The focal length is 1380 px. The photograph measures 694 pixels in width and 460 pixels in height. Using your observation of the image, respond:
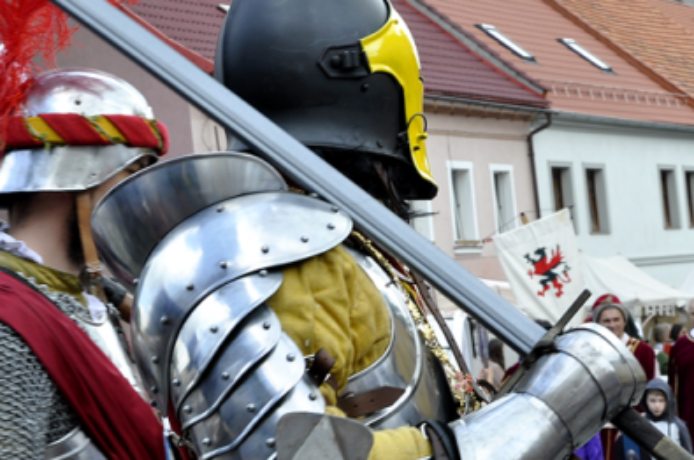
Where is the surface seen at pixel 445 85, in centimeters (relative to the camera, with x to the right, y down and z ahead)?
(176, -260, 2531)

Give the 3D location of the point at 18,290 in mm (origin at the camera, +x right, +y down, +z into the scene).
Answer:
(-672, 123, 2791)

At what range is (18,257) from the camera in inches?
120

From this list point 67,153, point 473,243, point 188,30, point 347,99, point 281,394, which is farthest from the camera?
point 473,243

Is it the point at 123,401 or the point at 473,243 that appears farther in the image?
the point at 473,243

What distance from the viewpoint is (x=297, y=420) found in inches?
73.5

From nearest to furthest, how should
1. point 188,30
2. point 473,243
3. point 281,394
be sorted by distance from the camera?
point 281,394
point 188,30
point 473,243

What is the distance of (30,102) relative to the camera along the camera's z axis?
317 centimetres

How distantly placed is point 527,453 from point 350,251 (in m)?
0.48

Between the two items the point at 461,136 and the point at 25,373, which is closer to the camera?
the point at 25,373

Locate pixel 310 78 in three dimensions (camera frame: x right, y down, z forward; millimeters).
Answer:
(-68, -274, 2524)

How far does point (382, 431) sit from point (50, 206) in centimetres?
135

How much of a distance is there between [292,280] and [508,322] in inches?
14.0

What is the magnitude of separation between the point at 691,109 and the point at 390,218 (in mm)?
32518

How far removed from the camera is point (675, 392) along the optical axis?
10784 mm

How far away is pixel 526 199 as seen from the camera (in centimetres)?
2697

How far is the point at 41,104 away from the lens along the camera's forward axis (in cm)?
316

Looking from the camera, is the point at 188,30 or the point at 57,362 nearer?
the point at 57,362

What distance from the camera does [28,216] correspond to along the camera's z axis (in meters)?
3.13

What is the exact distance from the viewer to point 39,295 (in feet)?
9.32

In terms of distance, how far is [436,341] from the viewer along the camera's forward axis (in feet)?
7.65

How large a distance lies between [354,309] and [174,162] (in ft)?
1.19

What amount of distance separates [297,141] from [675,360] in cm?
883
